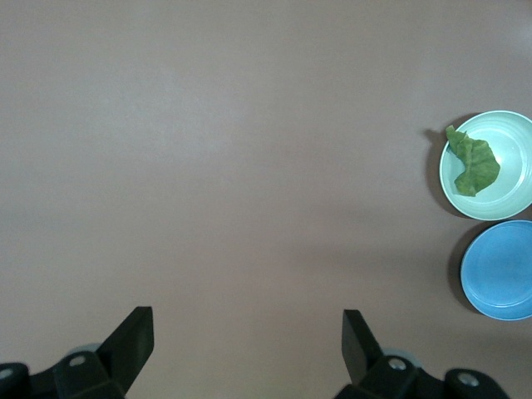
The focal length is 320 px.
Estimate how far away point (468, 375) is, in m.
0.097
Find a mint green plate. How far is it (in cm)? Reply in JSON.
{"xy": [507, 130], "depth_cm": 58.2}
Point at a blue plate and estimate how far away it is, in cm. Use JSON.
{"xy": [497, 259], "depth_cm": 62.0}
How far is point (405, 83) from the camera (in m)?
0.586
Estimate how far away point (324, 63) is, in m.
0.582
